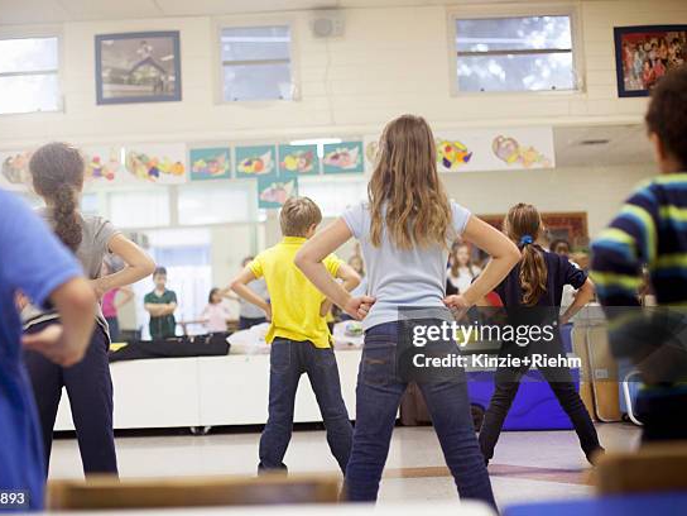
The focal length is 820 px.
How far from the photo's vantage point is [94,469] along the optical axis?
9.13 feet

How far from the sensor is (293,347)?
3.96 metres

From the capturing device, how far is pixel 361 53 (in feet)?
26.4

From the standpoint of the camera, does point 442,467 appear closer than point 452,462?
No

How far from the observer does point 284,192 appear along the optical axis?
301 inches

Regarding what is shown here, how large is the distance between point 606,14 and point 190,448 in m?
5.80

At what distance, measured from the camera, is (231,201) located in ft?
32.4

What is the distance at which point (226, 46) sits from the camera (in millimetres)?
8120

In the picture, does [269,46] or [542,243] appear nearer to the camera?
[542,243]

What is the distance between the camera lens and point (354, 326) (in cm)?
675

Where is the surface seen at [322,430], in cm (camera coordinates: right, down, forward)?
(-17, 138, 654)

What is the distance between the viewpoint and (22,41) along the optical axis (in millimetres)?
8160

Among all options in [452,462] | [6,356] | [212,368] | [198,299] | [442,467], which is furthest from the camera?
[198,299]

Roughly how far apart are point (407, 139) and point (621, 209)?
1065 mm

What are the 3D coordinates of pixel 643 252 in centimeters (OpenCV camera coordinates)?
(59, -1, 162)

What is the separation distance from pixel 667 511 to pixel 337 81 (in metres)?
7.26

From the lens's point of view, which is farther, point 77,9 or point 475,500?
point 77,9

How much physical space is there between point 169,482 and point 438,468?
3.49m

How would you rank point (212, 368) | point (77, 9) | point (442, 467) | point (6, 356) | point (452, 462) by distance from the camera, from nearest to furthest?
point (6, 356) < point (452, 462) < point (442, 467) < point (212, 368) < point (77, 9)

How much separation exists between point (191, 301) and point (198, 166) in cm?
291

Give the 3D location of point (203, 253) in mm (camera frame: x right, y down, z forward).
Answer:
(-1752, -56, 10204)

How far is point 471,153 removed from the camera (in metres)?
7.71

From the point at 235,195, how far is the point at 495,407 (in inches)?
245
